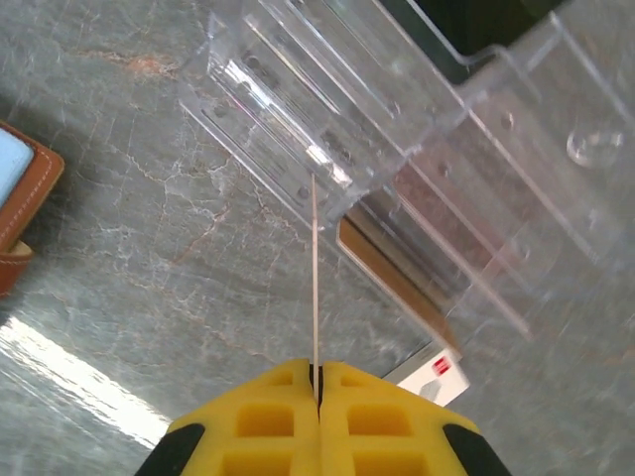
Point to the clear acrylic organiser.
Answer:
(398, 129)

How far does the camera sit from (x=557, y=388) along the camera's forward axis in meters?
0.262

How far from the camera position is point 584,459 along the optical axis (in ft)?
0.889

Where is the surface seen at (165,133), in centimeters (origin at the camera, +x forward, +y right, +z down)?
(20.0, -8.1, -5.2)

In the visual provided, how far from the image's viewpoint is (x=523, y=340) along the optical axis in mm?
254

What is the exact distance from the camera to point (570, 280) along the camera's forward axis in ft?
0.841

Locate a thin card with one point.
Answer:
(315, 267)

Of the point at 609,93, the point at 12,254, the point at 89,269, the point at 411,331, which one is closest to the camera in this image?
the point at 12,254

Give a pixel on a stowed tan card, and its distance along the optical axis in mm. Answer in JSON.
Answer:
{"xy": [392, 277], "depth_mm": 208}

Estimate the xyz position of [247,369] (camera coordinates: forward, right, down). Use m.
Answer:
(0.216, -0.041, 0.075)

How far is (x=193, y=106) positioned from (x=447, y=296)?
0.597ft

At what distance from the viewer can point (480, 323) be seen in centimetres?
24.6

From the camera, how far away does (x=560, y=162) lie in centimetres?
18.3

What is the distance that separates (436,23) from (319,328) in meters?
0.161

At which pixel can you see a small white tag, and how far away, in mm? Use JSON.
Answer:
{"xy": [436, 377], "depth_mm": 224}

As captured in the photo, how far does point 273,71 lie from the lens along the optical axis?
209 millimetres

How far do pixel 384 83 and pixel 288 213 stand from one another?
8.4 centimetres

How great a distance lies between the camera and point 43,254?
191 mm

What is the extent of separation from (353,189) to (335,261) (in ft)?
0.138

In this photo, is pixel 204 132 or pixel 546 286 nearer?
pixel 204 132

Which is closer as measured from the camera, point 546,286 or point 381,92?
point 381,92
